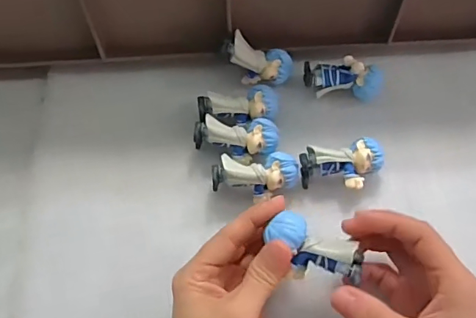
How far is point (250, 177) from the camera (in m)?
0.330
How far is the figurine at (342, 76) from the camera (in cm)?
37.7
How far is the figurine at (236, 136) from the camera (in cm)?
35.5
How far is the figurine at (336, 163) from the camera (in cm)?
35.1
